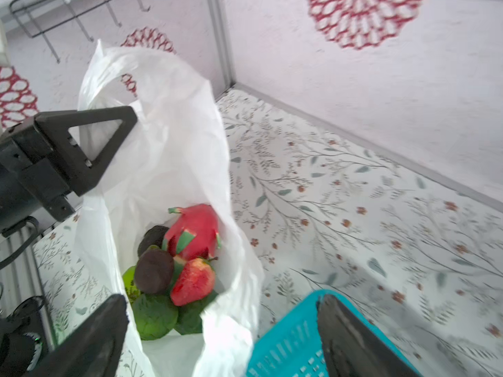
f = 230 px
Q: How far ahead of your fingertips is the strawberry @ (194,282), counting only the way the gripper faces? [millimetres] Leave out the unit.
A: 174
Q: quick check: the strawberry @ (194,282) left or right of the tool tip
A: left
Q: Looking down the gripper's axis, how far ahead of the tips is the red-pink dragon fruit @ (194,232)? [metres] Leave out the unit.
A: 0.247
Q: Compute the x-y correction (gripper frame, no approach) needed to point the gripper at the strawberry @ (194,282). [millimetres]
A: 40 to the left / 194 down
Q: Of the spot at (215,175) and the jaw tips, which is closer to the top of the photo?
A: the spot at (215,175)
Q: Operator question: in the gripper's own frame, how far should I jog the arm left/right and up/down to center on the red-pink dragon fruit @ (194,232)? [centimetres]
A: 4.6 to the left / 16.8 down
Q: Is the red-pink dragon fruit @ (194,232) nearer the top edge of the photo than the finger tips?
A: yes
